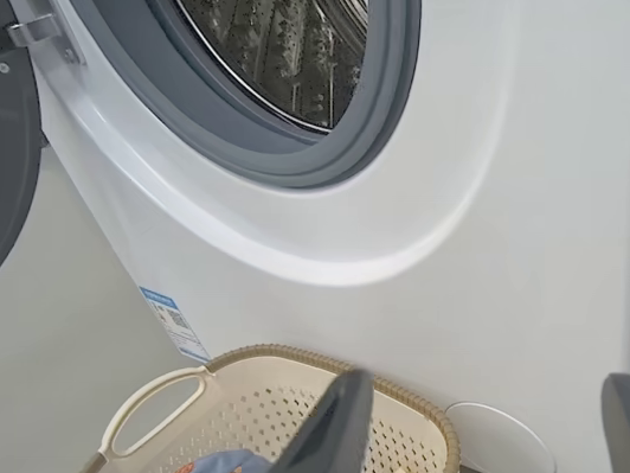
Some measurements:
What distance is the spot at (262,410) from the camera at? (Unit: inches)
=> 23.0
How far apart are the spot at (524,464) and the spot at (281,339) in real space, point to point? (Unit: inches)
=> 10.1
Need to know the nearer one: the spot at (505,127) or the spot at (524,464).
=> spot at (505,127)
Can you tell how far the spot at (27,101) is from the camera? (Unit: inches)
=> 21.5
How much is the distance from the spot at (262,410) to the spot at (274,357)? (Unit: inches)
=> 2.5
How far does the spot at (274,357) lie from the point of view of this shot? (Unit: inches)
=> 22.0
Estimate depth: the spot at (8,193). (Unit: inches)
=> 22.0
